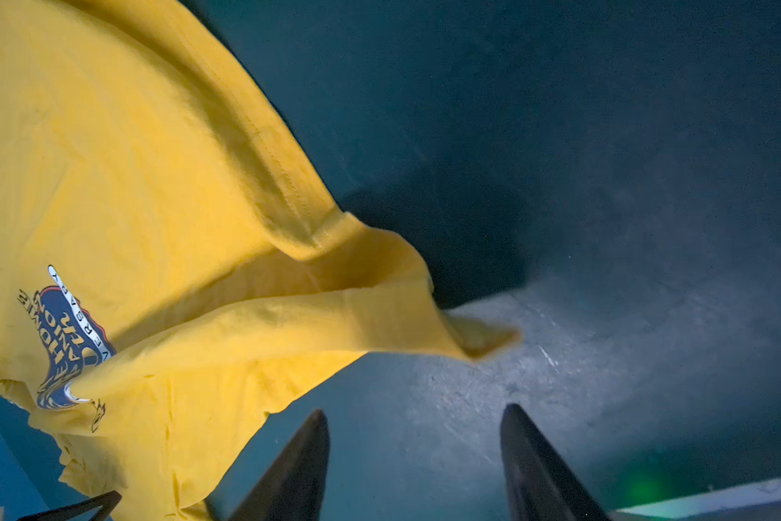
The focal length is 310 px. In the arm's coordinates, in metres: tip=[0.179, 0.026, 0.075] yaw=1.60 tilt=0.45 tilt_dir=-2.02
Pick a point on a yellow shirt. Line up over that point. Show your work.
Yellow shirt: at (130, 159)
Where the gripper would land: (453, 333)
Gap right in the image ≈ -0.228 m
Gap up in the image ≈ 0.076 m
Image right, in the arm's axes = (cos(yaw), sin(yaw)) = (cos(1.60), sin(1.60)) = (-0.029, 1.000)
Image up, in the arm's axes = (-sin(yaw), cos(yaw)) = (-1.000, -0.029)
Move = gap right · image right + gap up · image up = -0.228 · (-0.029, 1.000) + 0.076 · (-1.000, -0.029) = (-0.069, -0.230) m
New position = tip + move = (0.179, 0.026) + (-0.069, -0.230) = (0.110, -0.204) m
Length of the move = √((-0.069)² + (-0.230)²) = 0.240 m
Lined up before the move (within 0.02 m)? 0.240 ≥ 0.02, so no
